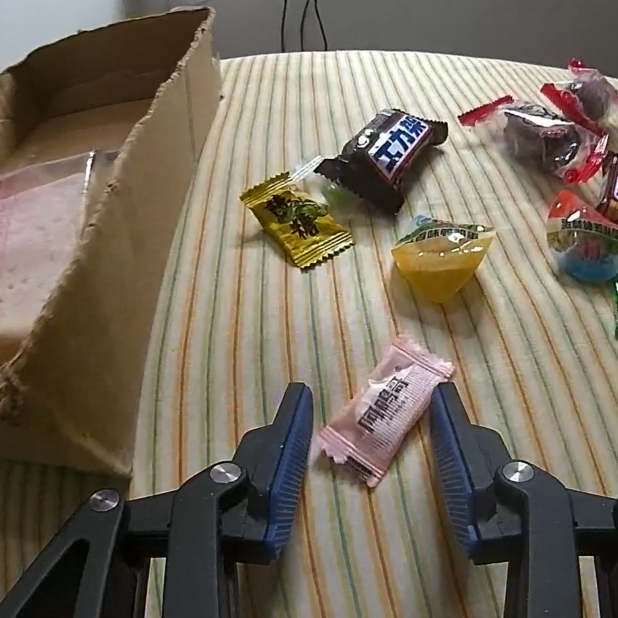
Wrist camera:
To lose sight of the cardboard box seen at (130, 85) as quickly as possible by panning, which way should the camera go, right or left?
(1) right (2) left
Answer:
(1) right
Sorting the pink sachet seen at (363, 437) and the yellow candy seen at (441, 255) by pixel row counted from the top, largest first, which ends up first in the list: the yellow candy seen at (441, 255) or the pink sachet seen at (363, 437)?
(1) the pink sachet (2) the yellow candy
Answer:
(1) the pink sachet
